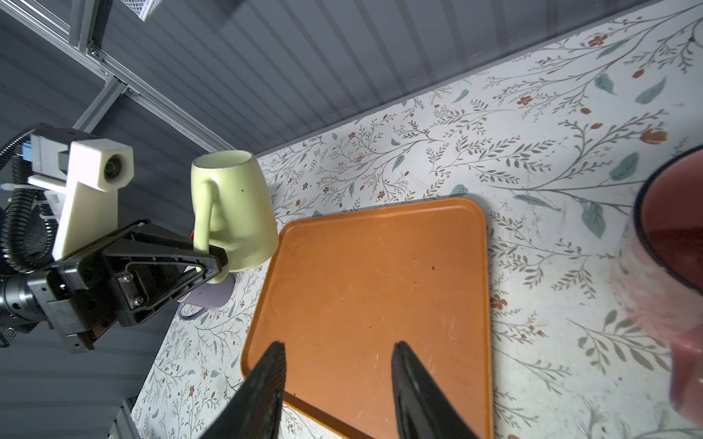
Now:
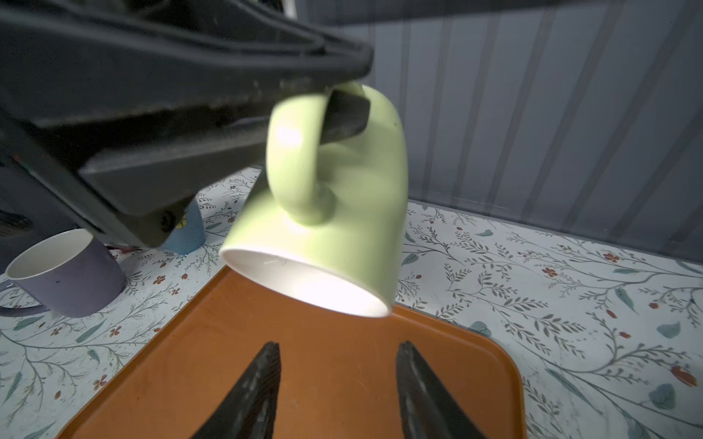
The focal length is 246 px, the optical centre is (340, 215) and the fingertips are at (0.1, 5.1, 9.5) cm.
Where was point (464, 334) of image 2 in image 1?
[441, 203]
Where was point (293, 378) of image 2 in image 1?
[337, 285]
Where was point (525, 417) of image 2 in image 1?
[492, 242]
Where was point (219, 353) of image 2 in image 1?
[295, 291]
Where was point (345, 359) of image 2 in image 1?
[365, 260]
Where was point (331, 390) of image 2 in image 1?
[360, 282]
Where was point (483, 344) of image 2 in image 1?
[456, 203]
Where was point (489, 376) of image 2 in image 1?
[463, 225]
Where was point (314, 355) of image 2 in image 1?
[345, 267]
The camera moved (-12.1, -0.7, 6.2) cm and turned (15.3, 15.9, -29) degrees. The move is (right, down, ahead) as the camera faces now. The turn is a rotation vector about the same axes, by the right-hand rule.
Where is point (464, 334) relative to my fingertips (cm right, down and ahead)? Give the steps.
Match in image 1: (441, 203)
Lens distortion: small
Without the rotation = (441, 203) rotated by (-15.3, -15.9, 29) degrees = (350, 299)
Shift in x = 350 - 464 = -114 px
Pixels from centre = 350 - 340 = 10 px
Depth = (focal length · move right - pixels from centre · move ahead) / shift = (246 · (-12.1) - 10 · 6.2) / (-114) = (-2976.6 - 62) / (-114) = -3038.6 / (-114) = 26.7 cm
Right of the camera ≈ 13.5 cm
Down from the camera ≈ 12.0 cm
Offset = (right, down, depth) - fingertips = (13.5, 12.0, 26.7) - (0.1, 5.1, 9.5) = (13.4, 6.9, 17.2) cm
Would the fingertips close on that exact spot? no
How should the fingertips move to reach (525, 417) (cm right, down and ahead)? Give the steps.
Match in image 1: (492, 242)
Lens distortion: small
Without the rotation = (492, 242) rotated by (-15.3, -15.9, 29) degrees = (375, 358)
Shift in x = 375 - 525 = -150 px
Pixels from centre = 375 - 340 = 35 px
Depth = (focal length · move right - pixels from centre · move ahead) / shift = (246 · (-12.1) - 35 · 6.2) / (-150) = (-2976.6 - 217) / (-150) = -3193.6 / (-150) = 21.3 cm
Right of the camera ≈ 16.0 cm
Down from the camera ≈ 16.4 cm
Offset = (right, down, depth) - fingertips = (16.0, 16.4, 21.3) - (0.1, 5.1, 9.5) = (15.9, 11.3, 11.8) cm
Would the fingertips close on that exact spot? no
